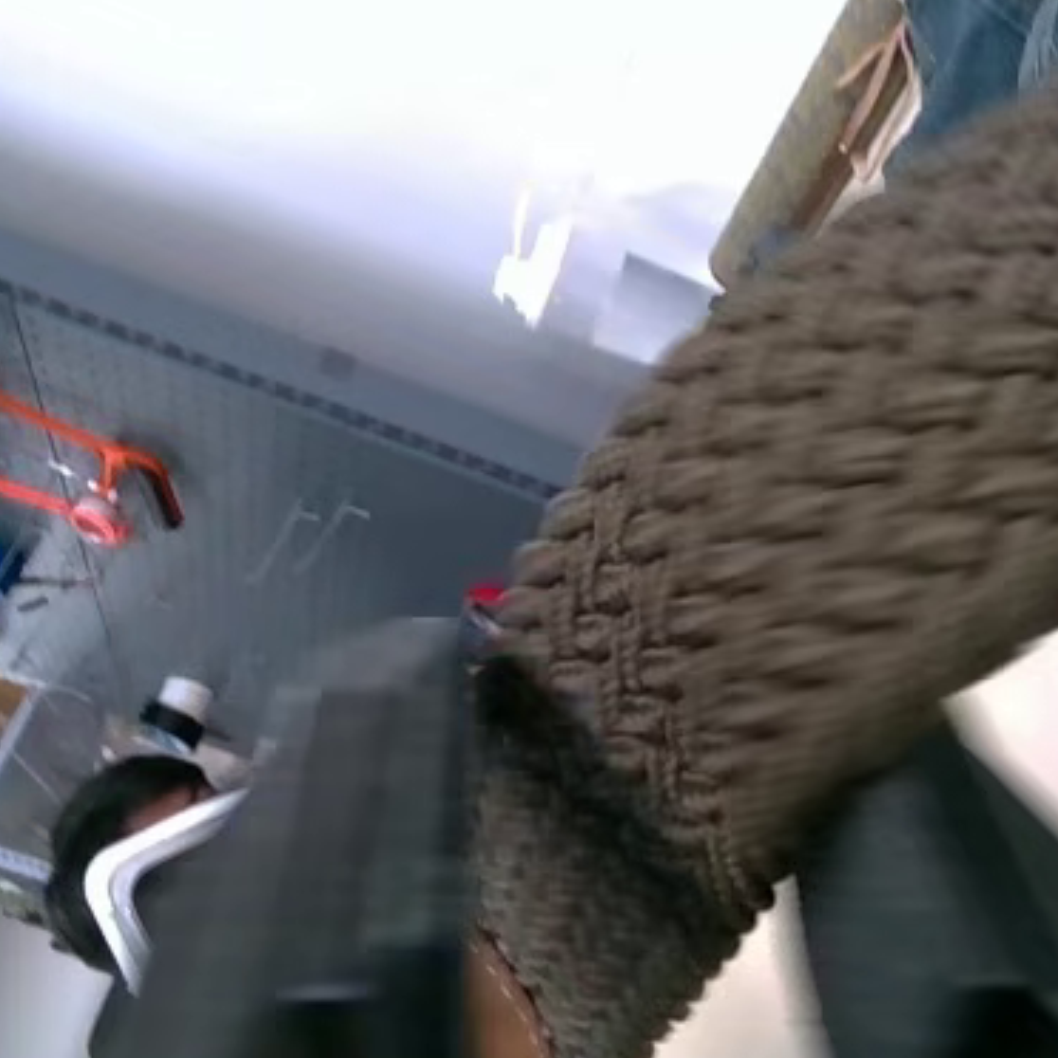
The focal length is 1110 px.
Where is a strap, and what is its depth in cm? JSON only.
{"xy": [976, 436], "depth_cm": 6.6}
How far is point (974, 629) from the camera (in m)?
0.07
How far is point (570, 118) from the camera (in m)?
0.82
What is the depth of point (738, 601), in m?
0.07
